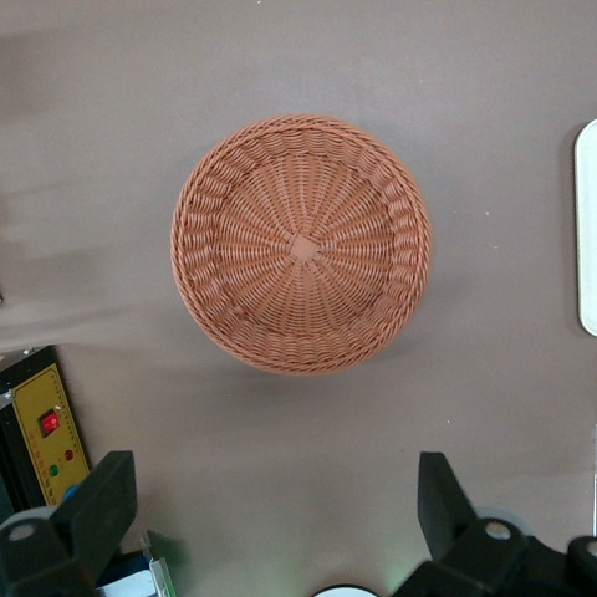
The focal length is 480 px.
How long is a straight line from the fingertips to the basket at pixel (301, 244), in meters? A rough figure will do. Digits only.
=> 0.44
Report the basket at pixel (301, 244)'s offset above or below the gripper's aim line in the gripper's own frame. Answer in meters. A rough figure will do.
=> up: 0.05
